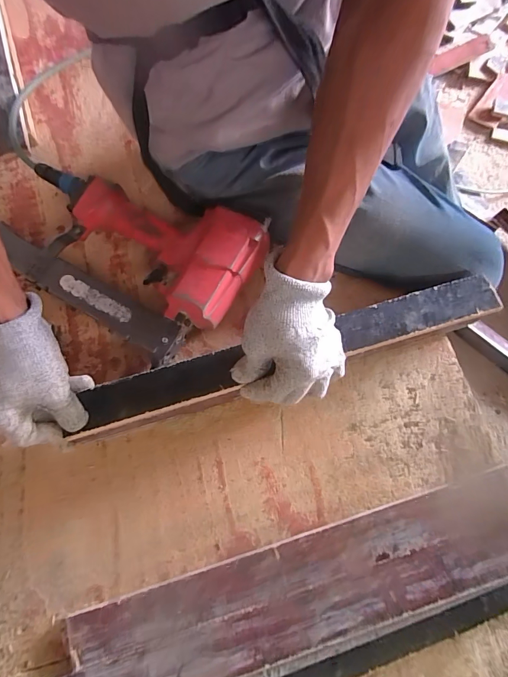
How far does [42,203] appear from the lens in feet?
1.783

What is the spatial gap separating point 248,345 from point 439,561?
0.294 metres

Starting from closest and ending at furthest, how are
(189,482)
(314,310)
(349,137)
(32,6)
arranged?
1. (349,137)
2. (314,310)
3. (189,482)
4. (32,6)

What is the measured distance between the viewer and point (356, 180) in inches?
12.09

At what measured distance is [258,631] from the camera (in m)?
0.333

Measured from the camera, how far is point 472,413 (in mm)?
441

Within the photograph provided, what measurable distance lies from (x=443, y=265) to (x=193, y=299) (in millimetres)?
308

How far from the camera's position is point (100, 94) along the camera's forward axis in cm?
61.0

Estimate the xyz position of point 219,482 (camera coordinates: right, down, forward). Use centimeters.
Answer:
(-4.0, 16.9, 40.8)

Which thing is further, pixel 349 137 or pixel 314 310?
pixel 314 310

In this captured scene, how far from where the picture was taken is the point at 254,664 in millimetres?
317

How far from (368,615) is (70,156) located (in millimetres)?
721

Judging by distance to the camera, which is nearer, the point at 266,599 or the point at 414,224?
the point at 266,599

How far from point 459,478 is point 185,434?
0.325 m

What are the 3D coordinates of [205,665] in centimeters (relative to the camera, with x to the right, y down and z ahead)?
(-4.6, 30.7, 32.0)

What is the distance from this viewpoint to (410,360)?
46.8 cm

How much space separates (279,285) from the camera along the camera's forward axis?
32.6cm

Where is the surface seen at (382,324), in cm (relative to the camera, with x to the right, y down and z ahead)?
(14.8, -1.5, 41.4)

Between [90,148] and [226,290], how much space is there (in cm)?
36.2

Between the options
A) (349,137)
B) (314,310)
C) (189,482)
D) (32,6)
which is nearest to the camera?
(349,137)

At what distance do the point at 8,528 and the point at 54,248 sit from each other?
346 millimetres

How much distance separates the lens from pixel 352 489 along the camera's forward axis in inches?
16.12

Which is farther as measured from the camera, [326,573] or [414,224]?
[414,224]
